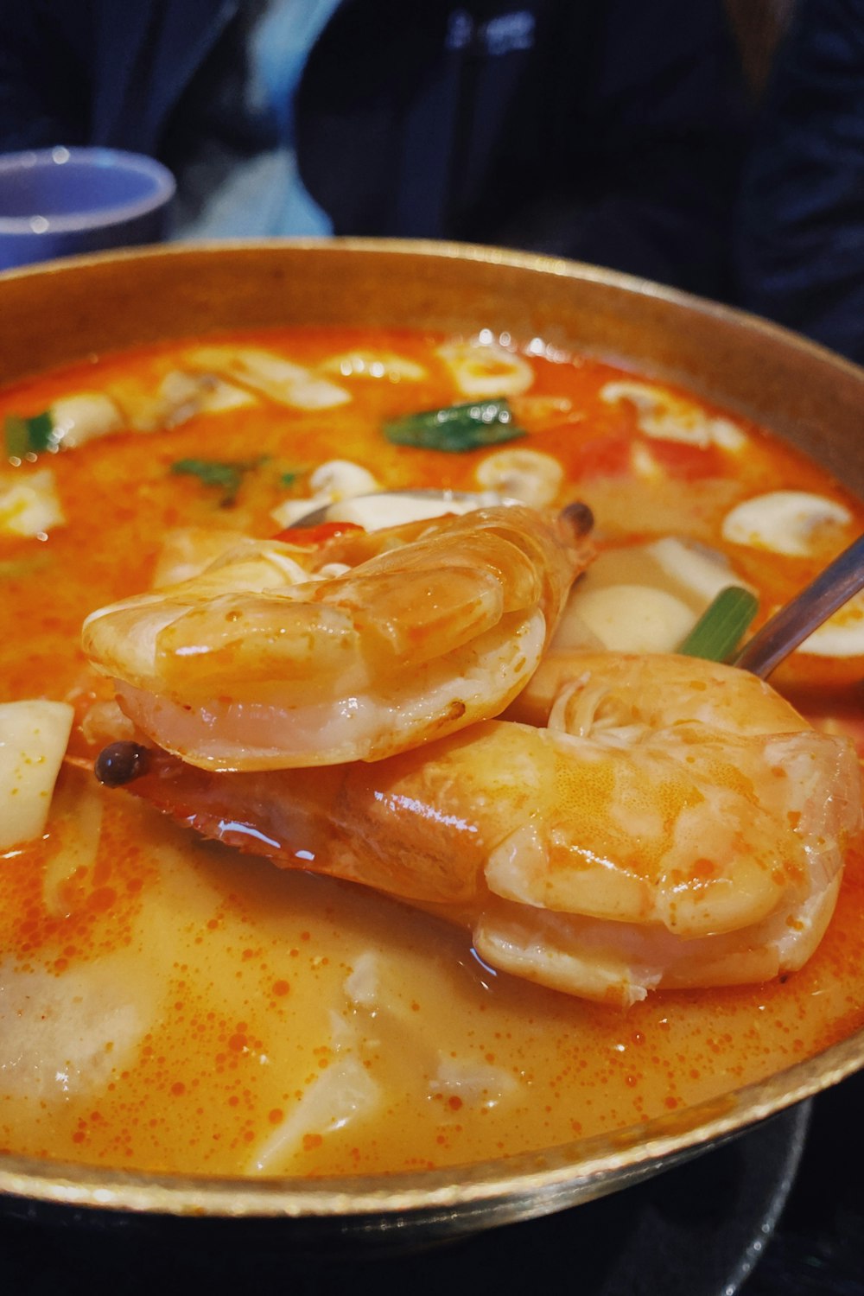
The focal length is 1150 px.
Query: the green onion piece at pixel (456, 427), width
Use a full sentence.
Result: For the green onion piece at pixel (456, 427), the width is 1.4 cm.
Query: distance from camera to the green onion piece at pixel (456, 427)? Use a full sentence.
Result: The green onion piece at pixel (456, 427) is at a depth of 35.4 cm.
Query: Width of the large shrimp at pixel (344, 640) please. Use a full sentence.
Result: A gripper closing on the large shrimp at pixel (344, 640) needs an opening of about 3.5 cm.
